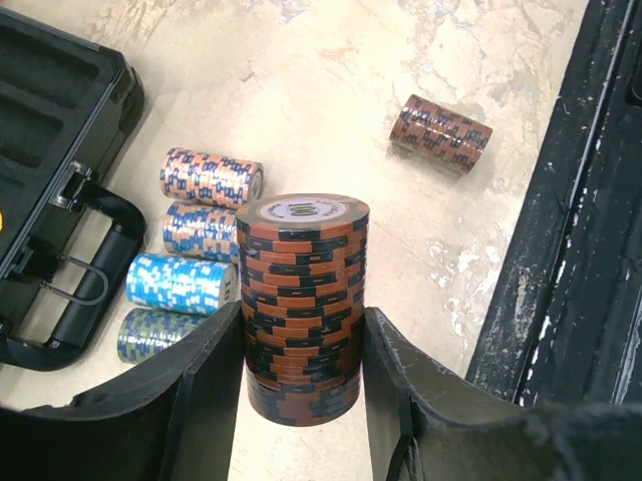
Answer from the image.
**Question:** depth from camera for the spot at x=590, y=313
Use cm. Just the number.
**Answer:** 31.9

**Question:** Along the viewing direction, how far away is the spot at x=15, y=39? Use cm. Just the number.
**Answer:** 35.0

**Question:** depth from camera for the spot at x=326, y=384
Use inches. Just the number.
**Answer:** 5.1

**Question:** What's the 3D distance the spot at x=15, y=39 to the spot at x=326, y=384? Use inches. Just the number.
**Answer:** 15.4

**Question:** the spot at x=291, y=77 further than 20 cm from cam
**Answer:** Yes.

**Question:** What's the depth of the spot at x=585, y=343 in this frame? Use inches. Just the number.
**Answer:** 12.4

